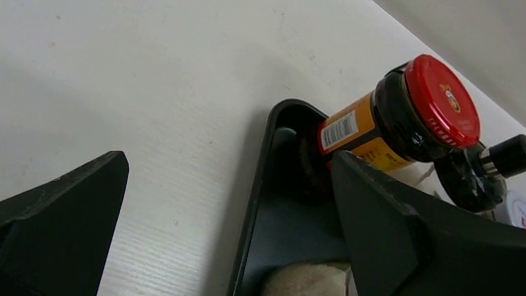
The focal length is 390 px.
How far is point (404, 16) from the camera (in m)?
0.62
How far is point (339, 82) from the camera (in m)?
0.43
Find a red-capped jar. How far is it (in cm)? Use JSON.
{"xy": [418, 116], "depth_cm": 23.2}
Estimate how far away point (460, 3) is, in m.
0.59
